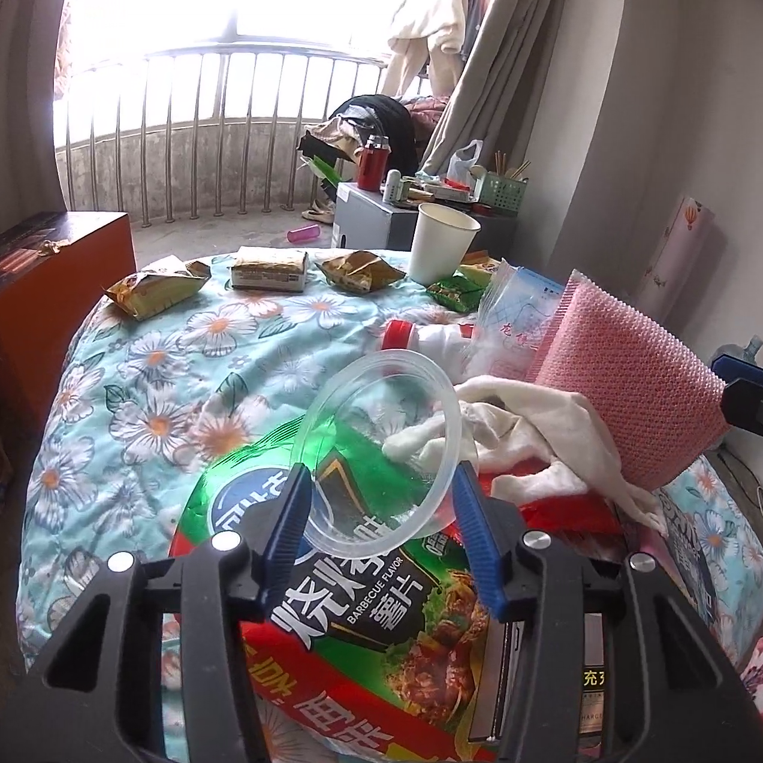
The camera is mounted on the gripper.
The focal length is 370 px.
When the paper cup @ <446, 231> is moved to the white cloth @ <552, 425>, is the motion up or down in the image? Answer in JSON. Answer: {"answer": "down"}
Is the paper cup thinner than 120 millimetres across? Answer in JSON. Answer: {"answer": true}
Camera-relative depth: does the paper cup move closer or farther to get to the white cloth @ <552, 425>? Answer in JSON. Answer: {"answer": "closer"}
Horizontally speaking, does the white cloth @ <552, 425> need to move left or right to be in the middle of the image? Answer in JSON. Answer: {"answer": "left"}
